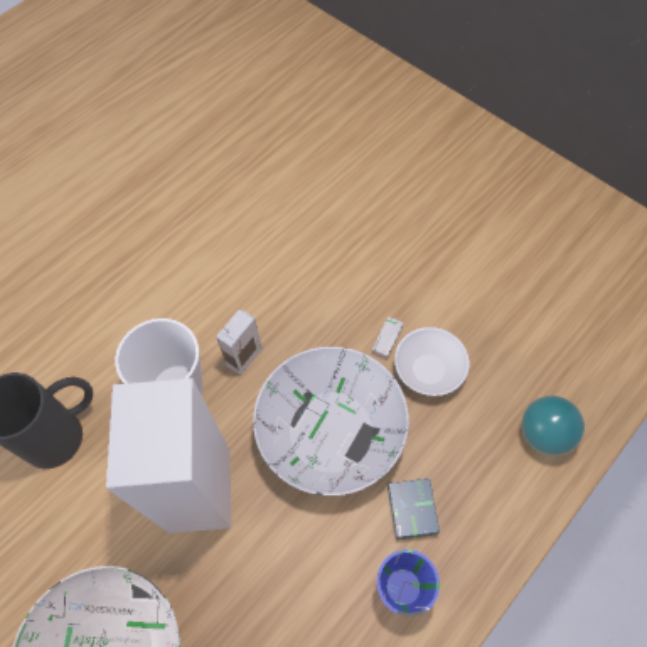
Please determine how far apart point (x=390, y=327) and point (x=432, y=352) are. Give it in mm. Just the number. 60
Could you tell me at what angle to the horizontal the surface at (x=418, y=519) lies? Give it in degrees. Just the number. 0
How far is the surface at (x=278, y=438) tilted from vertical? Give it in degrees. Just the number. 39
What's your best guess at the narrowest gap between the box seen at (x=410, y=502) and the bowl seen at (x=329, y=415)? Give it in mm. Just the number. 22
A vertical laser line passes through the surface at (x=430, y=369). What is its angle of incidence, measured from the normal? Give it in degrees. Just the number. 0
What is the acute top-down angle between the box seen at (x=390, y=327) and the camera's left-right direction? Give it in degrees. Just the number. 64
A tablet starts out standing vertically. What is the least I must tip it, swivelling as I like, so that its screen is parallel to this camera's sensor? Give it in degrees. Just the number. 63
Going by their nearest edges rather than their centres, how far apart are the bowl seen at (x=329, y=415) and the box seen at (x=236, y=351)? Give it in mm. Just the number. 46
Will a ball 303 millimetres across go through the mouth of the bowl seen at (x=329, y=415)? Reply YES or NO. NO.
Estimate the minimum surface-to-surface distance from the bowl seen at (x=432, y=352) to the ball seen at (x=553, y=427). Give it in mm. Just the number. 75
